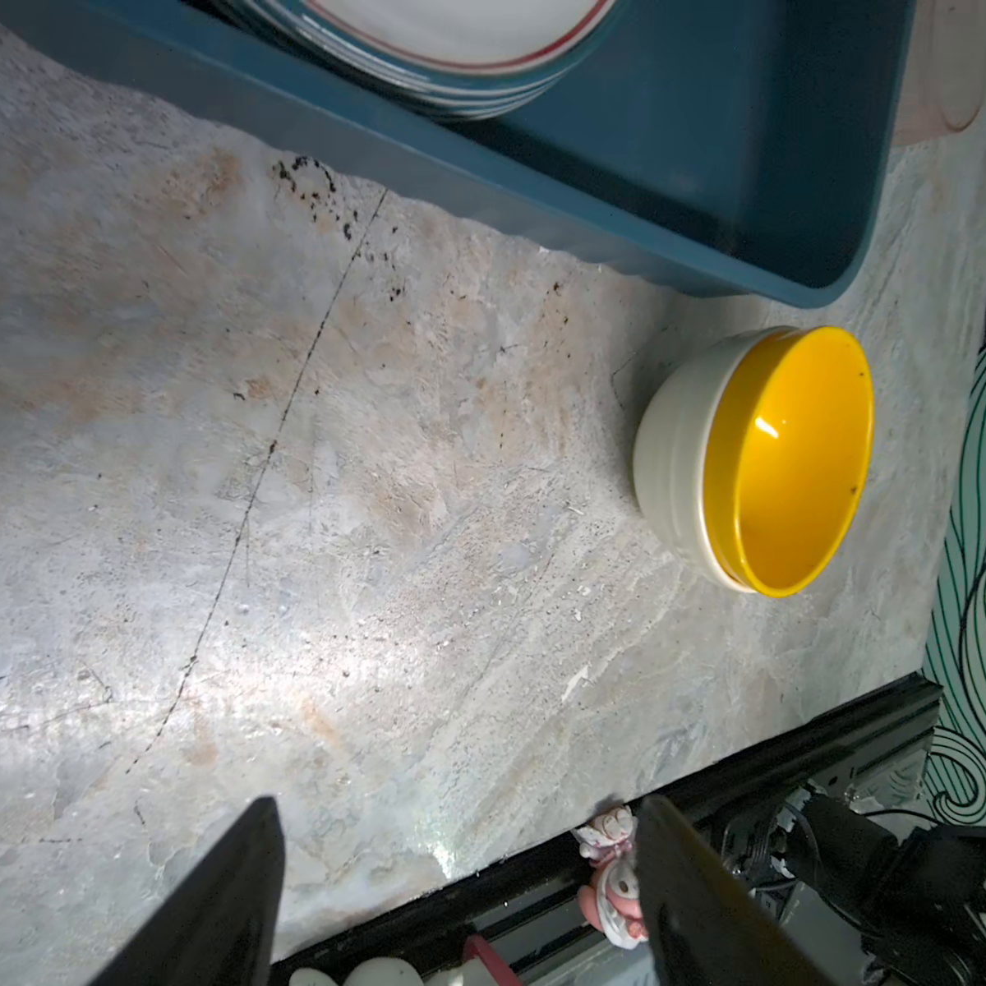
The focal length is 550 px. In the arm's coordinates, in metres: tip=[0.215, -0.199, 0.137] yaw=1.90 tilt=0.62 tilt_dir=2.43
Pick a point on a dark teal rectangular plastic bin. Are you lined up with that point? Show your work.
Dark teal rectangular plastic bin: at (697, 162)
Spot straight below the gripper: (265, 602)
Gap right in the picture ≈ 0.221 m
Gap up in the picture ≈ 0.180 m
Picture right, in the arm's axes = (cos(yaw), sin(yaw)) = (cos(1.90), sin(1.90)) = (-0.323, 0.946)
Picture up, in the arm's axes = (-sin(yaw), cos(yaw)) = (-0.946, -0.323)
Move = gap right × picture right + gap up × picture up = 0.221 × (-0.323, 0.946) + 0.180 × (-0.946, -0.323) = (-0.242, 0.151) m
New position = tip + move = (0.215, -0.199) + (-0.242, 0.151) = (-0.027, -0.048) m
Distance to move = √((-0.242)² + 0.151²) = 0.285 m
Lined up (within 0.02 m)? 0.285 ≥ 0.02, so no
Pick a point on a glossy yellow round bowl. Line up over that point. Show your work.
Glossy yellow round bowl: at (795, 408)
Spot straight below the gripper: (265, 602)
Gap right in the picture ≈ 0.247 m
Gap up in the picture ≈ 0.065 m
Picture right, in the arm's axes = (cos(yaw), sin(yaw)) = (cos(1.90), sin(1.90)) = (-0.323, 0.946)
Picture up, in the arm's axes = (-sin(yaw), cos(yaw)) = (-0.946, -0.323)
Move = gap right × picture right + gap up × picture up = 0.247 × (-0.323, 0.946) + 0.065 × (-0.946, -0.323) = (-0.141, 0.213) m
New position = tip + move = (0.215, -0.199) + (-0.141, 0.213) = (0.074, 0.014) m
Distance to move = √((-0.141)² + 0.213²) = 0.255 m
Lined up already (within 0.02 m)? 0.255 ≥ 0.02, so no
